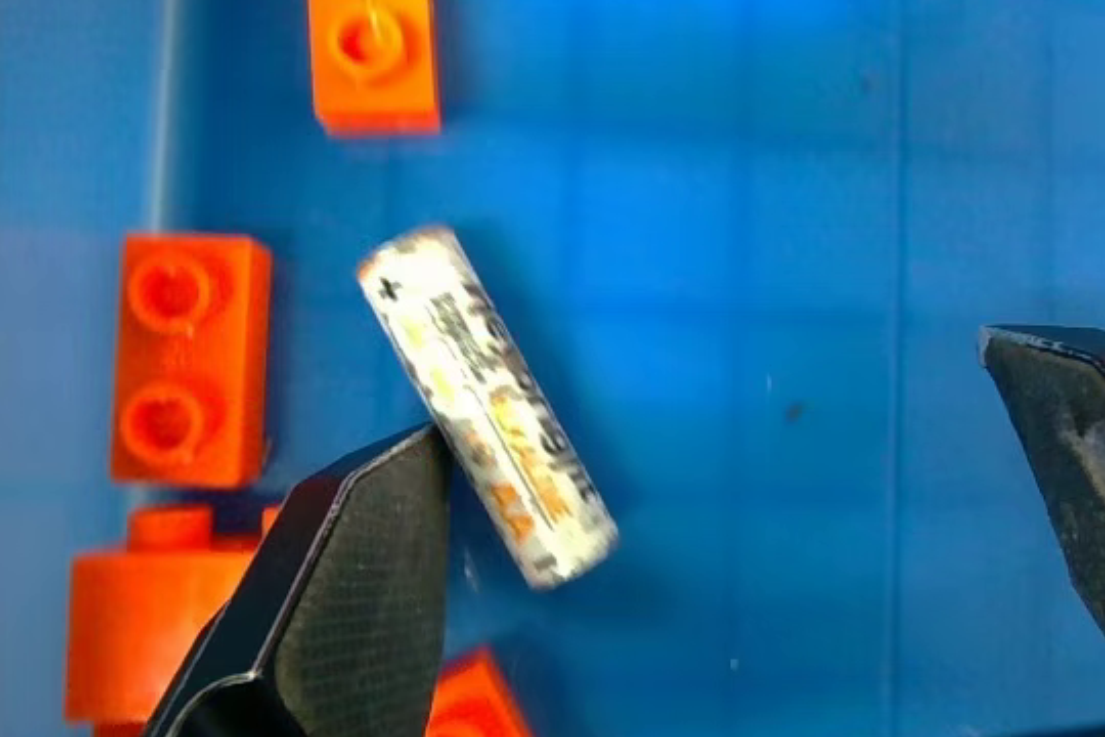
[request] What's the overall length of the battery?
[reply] 49 mm
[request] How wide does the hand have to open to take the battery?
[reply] 14 mm
